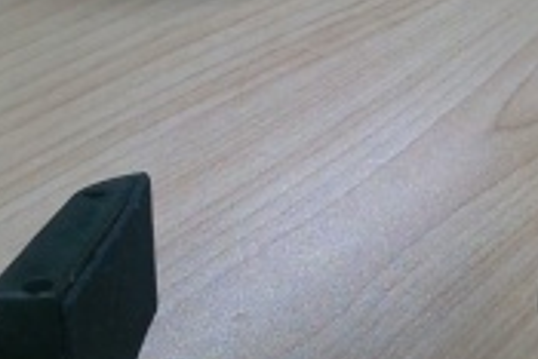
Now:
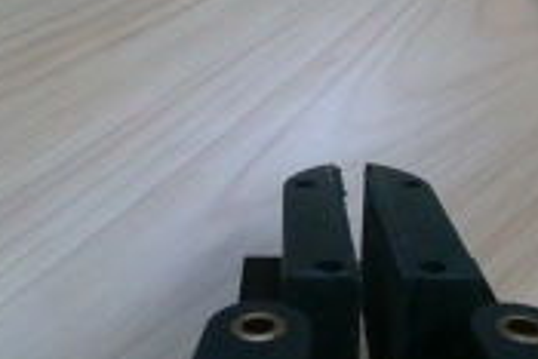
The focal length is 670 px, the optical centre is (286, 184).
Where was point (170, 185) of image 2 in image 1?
[457, 112]
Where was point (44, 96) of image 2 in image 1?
[350, 58]
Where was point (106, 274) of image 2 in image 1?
[428, 165]
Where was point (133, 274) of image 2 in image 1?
[448, 165]
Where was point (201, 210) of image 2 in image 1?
[483, 128]
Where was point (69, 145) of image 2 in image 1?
[378, 87]
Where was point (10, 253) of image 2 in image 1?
[358, 151]
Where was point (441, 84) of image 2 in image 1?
out of view
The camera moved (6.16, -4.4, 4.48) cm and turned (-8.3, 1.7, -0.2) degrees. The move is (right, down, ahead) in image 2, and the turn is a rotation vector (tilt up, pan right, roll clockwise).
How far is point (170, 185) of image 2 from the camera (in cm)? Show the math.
Match in image 1: (457, 112)
Lens distortion: small
With the camera's turn undone = (457, 112) rotated by (8.3, -1.7, 0.2) degrees = (441, 13)
Parallax in x = 441 - 170 = 271 px
Pixels from centre = 441 - 286 = 155 px
Depth = (focal length * move right - pixels from centre * move ahead) / parallax = (670 * 6.16 - 155 * 4.48) / 271 = (4127.2 - 694.4) / 271 = 3432.8 / 271 = 12.7 cm
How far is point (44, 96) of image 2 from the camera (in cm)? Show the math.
Match in image 1: (350, 58)
Lens distortion: small
With the camera's turn undone = (350, 58) rotated by (8.3, -1.7, 0.2) degrees = (333, -45)
Parallax in x = 333 - 44 = 289 px
Pixels from centre = 333 - 286 = 47 px
Depth = (focal length * move right - pixels from centre * move ahead) / parallax = (670 * 6.16 - 47 * 4.48) / 289 = (4127.2 - 210.56) / 289 = 3916.64 / 289 = 13.6 cm
